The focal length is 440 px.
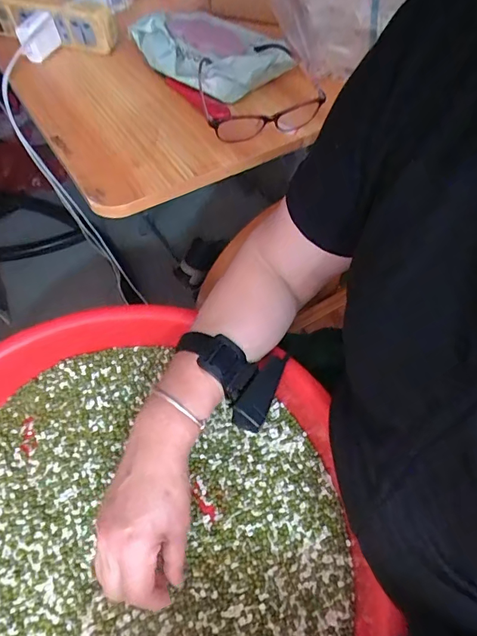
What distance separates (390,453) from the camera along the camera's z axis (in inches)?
10.97

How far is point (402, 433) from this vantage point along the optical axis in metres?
0.263

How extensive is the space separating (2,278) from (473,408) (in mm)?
1354

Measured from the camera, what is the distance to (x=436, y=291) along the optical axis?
24.0 centimetres

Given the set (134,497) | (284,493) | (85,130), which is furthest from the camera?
(85,130)

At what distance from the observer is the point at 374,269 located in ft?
0.959

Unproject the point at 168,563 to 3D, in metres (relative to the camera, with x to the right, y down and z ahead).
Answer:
(-0.059, 0.206, 0.366)

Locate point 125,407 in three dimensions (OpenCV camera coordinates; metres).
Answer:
(-0.127, 0.100, 0.492)

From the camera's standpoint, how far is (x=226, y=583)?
1.255 feet

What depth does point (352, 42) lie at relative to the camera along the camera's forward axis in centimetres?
53.7

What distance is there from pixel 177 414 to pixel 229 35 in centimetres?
49.4

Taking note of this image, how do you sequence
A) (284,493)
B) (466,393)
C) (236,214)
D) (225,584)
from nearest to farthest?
(466,393) < (225,584) < (284,493) < (236,214)

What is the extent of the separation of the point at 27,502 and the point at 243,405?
256 millimetres

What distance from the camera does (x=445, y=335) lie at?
0.774 ft

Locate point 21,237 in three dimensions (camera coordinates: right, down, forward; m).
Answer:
(-0.706, -0.263, 1.423)

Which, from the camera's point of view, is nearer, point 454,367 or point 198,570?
point 454,367

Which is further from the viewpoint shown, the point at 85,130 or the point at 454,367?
the point at 85,130

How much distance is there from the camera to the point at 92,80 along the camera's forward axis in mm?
607

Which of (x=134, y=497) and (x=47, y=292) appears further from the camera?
(x=47, y=292)

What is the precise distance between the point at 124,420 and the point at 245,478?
148 mm

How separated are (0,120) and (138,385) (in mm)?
1449

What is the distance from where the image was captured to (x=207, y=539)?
1.333 feet

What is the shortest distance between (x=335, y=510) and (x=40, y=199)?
1449mm
